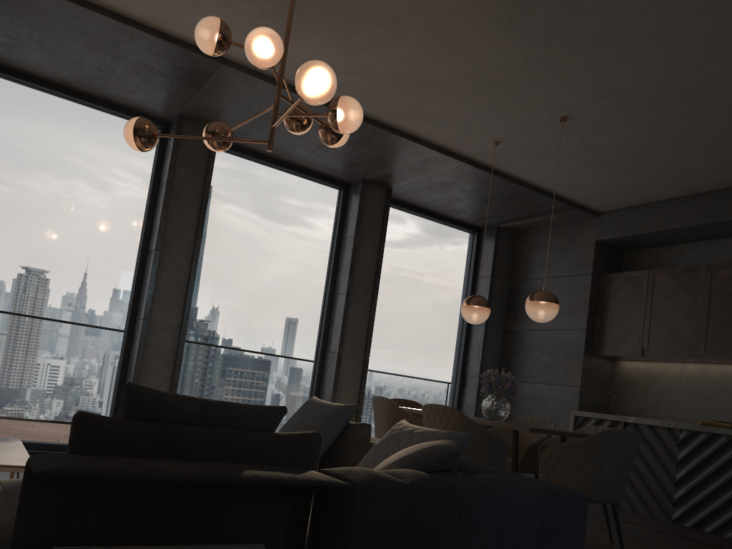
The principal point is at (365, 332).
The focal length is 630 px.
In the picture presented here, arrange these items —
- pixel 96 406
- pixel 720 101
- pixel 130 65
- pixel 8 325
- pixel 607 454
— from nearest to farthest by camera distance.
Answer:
1. pixel 607 454
2. pixel 720 101
3. pixel 130 65
4. pixel 8 325
5. pixel 96 406

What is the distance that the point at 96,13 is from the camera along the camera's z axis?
4036 millimetres

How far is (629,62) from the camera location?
386 centimetres

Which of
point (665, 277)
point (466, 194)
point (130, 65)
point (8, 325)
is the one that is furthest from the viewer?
point (466, 194)

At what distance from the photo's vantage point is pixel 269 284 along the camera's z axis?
6.24 meters

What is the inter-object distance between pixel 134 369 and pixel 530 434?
3393mm

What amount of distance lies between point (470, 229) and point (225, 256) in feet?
10.2

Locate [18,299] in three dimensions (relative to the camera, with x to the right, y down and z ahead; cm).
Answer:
(-279, -27, 507)

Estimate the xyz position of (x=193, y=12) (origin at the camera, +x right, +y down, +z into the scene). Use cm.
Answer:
(-108, -201, 396)

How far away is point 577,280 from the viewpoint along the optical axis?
266 inches

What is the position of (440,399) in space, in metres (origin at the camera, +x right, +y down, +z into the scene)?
(0.88, 0.79, 7.39)

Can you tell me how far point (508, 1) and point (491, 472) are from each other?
253 centimetres

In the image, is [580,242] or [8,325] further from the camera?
[580,242]

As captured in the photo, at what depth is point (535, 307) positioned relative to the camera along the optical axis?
14.7ft

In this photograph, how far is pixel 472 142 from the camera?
5344mm

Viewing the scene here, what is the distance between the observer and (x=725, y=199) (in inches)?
219

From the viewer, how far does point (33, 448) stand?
16.7ft

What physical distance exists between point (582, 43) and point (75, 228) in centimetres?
412

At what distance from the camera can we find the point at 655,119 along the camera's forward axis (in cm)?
453

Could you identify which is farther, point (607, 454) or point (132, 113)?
point (132, 113)

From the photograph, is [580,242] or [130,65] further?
[580,242]

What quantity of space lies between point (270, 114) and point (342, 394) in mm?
2746

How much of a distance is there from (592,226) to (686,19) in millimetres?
3443
